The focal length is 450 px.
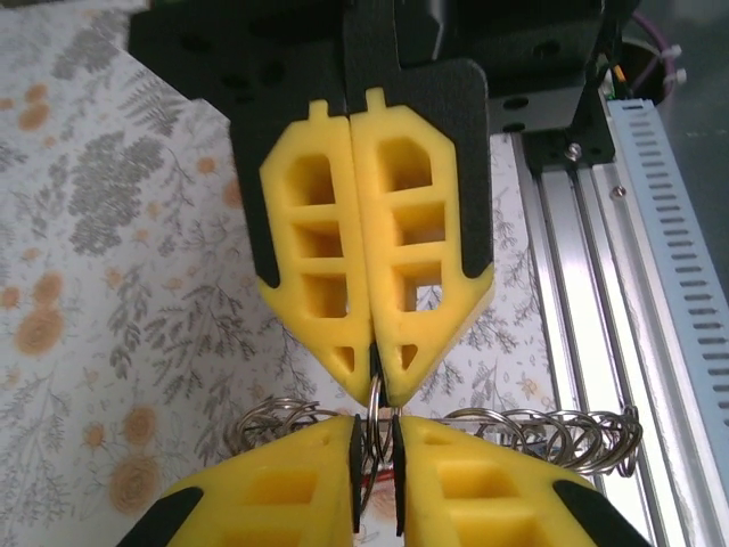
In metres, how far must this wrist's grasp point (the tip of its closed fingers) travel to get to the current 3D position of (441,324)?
0.028

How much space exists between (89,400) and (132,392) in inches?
1.50

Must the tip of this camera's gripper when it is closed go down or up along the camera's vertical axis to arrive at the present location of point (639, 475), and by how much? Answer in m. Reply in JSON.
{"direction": "down", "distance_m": 0.096}

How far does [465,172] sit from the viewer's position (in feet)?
0.272

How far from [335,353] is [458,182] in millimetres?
45

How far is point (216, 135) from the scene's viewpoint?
46.1 cm

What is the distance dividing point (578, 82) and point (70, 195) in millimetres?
502

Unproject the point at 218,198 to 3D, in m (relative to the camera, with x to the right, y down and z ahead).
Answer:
(-0.145, -0.072, 0.426)

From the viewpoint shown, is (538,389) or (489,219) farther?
(538,389)

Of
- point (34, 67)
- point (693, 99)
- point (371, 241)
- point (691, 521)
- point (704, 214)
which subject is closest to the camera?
point (371, 241)

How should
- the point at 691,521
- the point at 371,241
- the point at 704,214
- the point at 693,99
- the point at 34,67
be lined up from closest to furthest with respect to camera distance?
the point at 371,241, the point at 691,521, the point at 704,214, the point at 693,99, the point at 34,67

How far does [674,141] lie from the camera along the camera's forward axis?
0.378 metres

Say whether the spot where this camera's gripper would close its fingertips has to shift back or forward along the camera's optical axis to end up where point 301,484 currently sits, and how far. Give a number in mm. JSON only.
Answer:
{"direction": "back", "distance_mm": 23}

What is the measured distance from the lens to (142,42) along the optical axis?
0.308 ft

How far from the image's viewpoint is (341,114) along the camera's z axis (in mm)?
87

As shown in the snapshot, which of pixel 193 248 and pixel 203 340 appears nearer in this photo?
pixel 203 340

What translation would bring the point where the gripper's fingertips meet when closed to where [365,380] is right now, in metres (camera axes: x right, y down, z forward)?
(-0.003, -0.011, 0.003)

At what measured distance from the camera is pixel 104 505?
32.5 cm

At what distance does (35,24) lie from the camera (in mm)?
595

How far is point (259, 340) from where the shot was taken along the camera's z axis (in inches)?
14.19

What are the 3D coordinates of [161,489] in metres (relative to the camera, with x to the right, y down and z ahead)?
(-0.153, 0.158, 0.324)

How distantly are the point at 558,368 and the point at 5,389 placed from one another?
45.3cm

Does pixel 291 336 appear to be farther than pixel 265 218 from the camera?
Yes

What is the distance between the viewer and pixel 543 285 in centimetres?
34.5

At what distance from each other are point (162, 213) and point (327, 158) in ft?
1.284

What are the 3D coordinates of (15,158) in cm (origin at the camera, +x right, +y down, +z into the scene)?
(-39.6, -12.9, 49.2)

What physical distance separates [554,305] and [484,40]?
27.4cm
